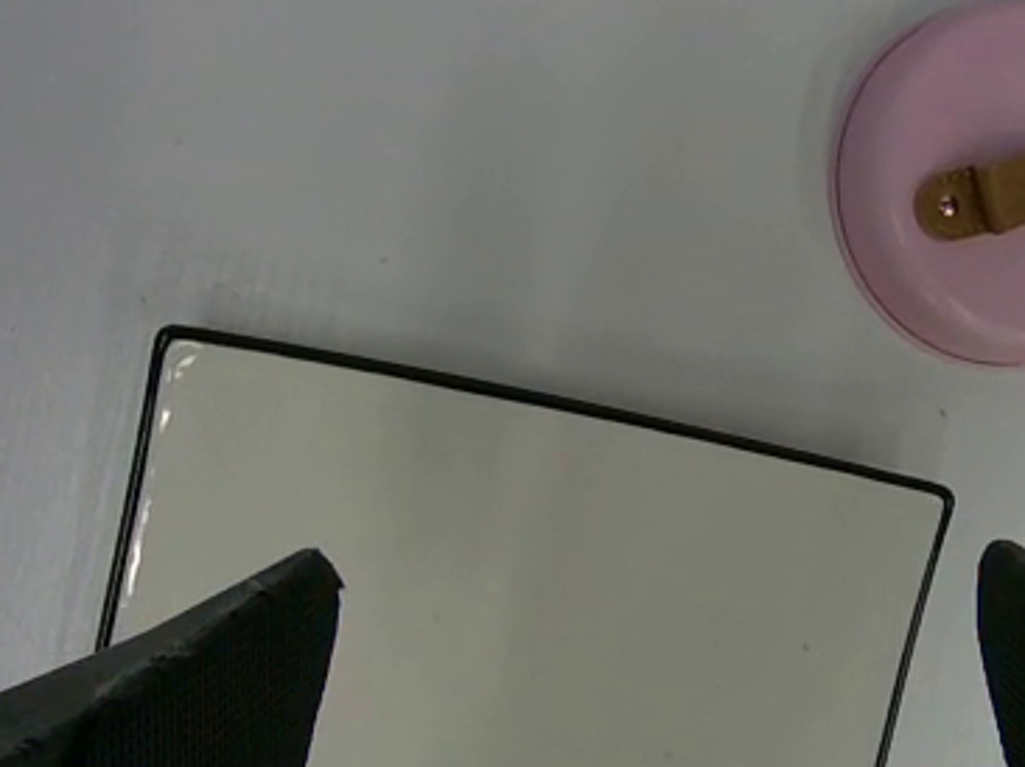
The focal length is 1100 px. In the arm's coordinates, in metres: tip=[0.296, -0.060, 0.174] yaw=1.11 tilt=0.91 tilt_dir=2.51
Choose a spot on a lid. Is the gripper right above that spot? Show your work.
Lid: at (1015, 177)
Where the gripper would land: (534, 506)
Gap right in the image ≈ 0.130 m
Gap up in the image ≈ 0.090 m
Image right, in the arm's axes = (cos(yaw), sin(yaw)) = (cos(1.11), sin(1.11)) = (0.445, 0.896)
Image up, in the arm's axes = (-sin(yaw), cos(yaw)) = (-0.896, 0.445)
Move = gap right · image right + gap up · image up = 0.130 · (0.445, 0.896) + 0.090 · (-0.896, 0.445) = (-0.023, 0.157) m
Goal = tip + move = (0.296, -0.060) + (-0.023, 0.157) = (0.273, 0.097) m
Distance to move = √((-0.023)² + 0.157²) = 0.159 m
Lined up (within 0.02 m)? 0.159 ≥ 0.02, so no
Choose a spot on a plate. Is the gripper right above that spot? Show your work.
Plate: at (530, 737)
Where the gripper would land: (534, 506)
Gap right in the image ≈ -0.001 m
Gap up in the image ≈ -0.064 m
Image right, in the arm's axes = (cos(yaw), sin(yaw)) = (cos(1.11), sin(1.11)) = (0.445, 0.896)
Image up, in the arm's axes = (-sin(yaw), cos(yaw)) = (-0.896, 0.445)
Move = gap right · image right + gap up · image up = -0.001 · (0.445, 0.896) + (-0.064) · (-0.896, 0.445) = (0.057, -0.029) m
Goal = tip + move = (0.296, -0.060) + (0.057, -0.029) = (0.353, -0.089) m
Distance to move = √(0.057² + (-0.029)²) = 0.064 m
Lined up (within 0.02 m)? 0.064 ≥ 0.02, so no
